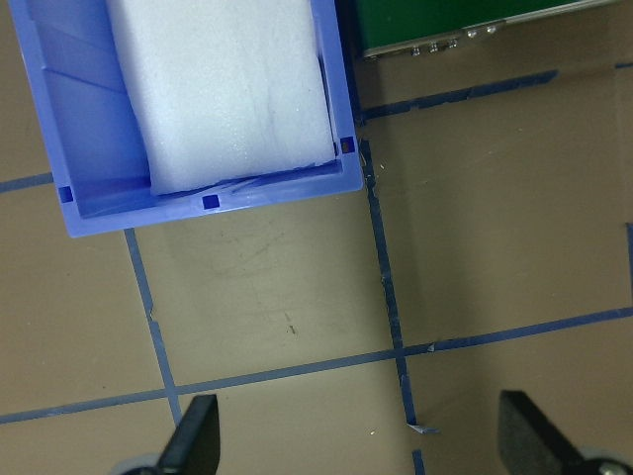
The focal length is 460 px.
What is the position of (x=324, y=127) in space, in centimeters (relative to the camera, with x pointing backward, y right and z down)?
(-39.8, 0.3, -9.5)

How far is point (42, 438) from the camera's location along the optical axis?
490 millimetres

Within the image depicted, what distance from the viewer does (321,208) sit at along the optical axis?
0.44 metres

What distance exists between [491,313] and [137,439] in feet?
1.29

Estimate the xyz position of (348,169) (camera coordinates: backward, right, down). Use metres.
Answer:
(-0.295, 0.018, -0.043)

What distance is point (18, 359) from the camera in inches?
18.66

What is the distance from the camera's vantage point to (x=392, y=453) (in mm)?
486

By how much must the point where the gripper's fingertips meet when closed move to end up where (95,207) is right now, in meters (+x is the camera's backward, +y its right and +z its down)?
(-0.164, -0.172, -0.079)

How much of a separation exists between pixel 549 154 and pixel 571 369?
220 mm

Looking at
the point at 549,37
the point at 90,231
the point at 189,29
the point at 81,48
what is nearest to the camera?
the point at 90,231

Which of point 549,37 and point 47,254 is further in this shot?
point 47,254

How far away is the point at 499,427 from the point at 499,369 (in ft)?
1.16

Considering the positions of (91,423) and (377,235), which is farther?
(91,423)

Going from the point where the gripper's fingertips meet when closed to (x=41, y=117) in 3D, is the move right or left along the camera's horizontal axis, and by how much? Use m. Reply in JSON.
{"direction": "left", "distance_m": 0.194}

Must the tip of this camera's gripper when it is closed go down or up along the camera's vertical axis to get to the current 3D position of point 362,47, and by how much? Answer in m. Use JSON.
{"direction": "up", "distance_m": 0.203}

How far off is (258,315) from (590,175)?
0.35 meters

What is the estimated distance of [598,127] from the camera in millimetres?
424

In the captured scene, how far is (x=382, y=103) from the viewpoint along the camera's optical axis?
1.384 feet

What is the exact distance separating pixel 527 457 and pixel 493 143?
1.158 ft

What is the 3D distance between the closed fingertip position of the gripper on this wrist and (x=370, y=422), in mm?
349

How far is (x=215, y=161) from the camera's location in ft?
1.32

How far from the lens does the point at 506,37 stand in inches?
16.16

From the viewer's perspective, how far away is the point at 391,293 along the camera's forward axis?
1.492 ft

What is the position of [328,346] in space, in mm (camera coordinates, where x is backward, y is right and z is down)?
(-466, 8, 112)

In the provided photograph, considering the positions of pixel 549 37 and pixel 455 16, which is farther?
pixel 549 37

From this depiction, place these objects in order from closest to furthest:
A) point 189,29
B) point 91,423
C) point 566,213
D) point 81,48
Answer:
point 81,48 → point 189,29 → point 566,213 → point 91,423

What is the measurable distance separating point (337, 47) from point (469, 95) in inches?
7.22
